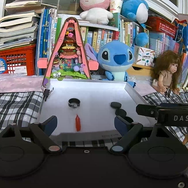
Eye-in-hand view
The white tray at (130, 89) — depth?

40.1cm

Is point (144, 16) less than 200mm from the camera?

no

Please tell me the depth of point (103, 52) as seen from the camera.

38.0cm

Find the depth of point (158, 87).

48.7cm

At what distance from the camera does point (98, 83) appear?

39.9cm

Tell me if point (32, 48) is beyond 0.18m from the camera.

yes

